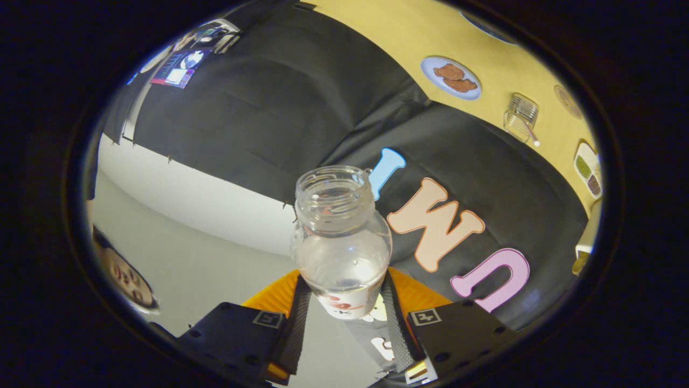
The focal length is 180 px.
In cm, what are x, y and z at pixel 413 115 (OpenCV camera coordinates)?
(35.3, -53.7, 81.5)

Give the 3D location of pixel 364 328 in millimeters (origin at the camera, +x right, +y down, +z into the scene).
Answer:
(85, 829, 744)

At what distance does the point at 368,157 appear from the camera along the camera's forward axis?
3.377 ft

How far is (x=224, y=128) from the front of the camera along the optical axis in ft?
2.750

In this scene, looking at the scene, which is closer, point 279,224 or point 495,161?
point 495,161

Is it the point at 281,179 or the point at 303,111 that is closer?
the point at 303,111

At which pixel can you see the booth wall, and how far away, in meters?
(258, 108), 0.833 meters

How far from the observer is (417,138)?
784mm

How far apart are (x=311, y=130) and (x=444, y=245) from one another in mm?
1106

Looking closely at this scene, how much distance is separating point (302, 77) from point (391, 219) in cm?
102.9

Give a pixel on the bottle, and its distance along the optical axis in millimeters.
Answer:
(343, 242), 89 millimeters

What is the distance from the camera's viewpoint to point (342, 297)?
0.326ft

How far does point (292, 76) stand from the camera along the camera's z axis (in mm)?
729

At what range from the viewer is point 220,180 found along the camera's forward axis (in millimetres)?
1223

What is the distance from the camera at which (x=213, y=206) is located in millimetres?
1408

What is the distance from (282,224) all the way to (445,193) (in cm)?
187.4

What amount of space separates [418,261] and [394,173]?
49.0 centimetres

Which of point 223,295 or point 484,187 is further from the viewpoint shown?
point 223,295

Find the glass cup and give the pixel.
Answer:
(520, 117)

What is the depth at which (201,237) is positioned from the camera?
1501mm
